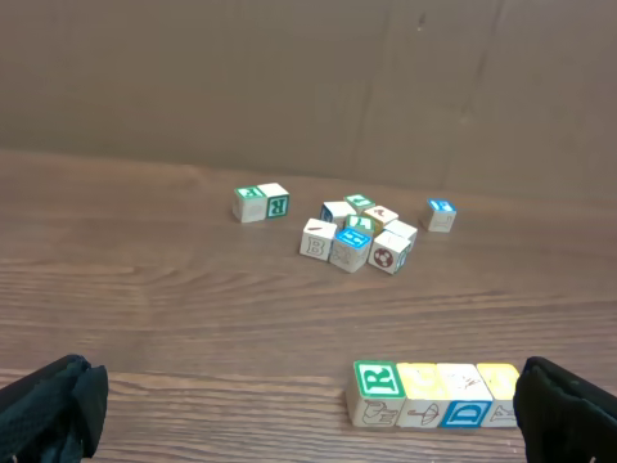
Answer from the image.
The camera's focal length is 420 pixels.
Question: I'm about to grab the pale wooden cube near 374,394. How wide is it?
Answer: 3.8 centimetres

